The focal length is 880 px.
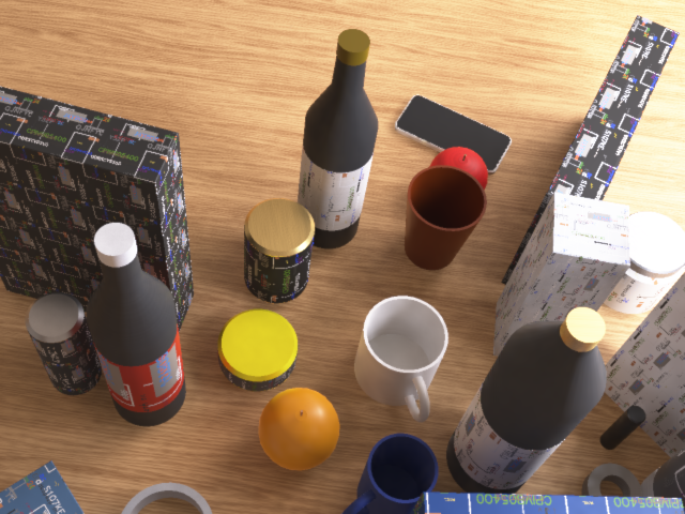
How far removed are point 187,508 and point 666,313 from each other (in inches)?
19.65

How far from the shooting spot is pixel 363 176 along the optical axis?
0.939 meters

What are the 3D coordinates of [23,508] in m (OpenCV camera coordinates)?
(-0.285, 0.224, 0.783)

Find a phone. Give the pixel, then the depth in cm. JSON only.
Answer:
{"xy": [451, 131], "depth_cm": 114.3}

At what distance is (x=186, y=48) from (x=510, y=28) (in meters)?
0.461

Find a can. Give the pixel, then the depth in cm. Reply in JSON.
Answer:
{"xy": [257, 349], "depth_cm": 92.5}

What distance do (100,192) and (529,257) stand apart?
42.5 centimetres

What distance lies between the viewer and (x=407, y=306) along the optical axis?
92.9 centimetres

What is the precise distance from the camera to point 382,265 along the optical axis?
1.036 metres

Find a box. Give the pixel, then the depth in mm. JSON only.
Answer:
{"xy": [84, 192], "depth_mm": 758}

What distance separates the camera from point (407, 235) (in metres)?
1.011

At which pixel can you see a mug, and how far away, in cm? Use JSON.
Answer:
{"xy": [400, 346], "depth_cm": 97.8}

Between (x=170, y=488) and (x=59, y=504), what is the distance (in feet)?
0.355

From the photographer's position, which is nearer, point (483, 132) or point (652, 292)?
point (652, 292)

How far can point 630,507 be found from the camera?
73.4 cm

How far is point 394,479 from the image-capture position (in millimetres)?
899

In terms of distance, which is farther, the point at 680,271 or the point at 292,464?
the point at 680,271

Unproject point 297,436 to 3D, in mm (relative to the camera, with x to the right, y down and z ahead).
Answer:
(-44, 172, 843)

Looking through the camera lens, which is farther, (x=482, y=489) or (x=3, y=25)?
(x=3, y=25)

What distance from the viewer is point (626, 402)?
3.130 feet

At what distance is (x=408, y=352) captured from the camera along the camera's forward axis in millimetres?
975
